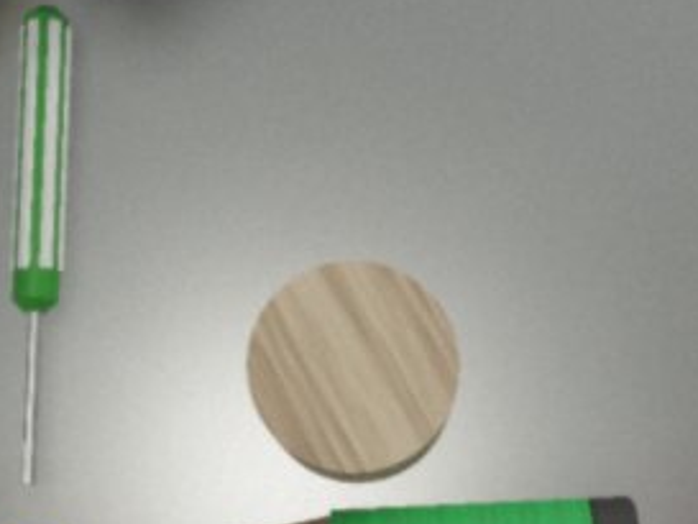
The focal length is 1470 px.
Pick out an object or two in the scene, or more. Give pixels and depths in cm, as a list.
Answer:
- cylinder (354, 371): 31.4 cm
- screwdriver (39, 192): 35.1 cm

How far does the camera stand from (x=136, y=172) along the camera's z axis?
36.3 centimetres

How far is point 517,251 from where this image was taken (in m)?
0.356

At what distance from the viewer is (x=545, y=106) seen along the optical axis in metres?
0.364

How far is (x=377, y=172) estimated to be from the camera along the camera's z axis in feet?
1.186

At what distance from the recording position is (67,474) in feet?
1.142
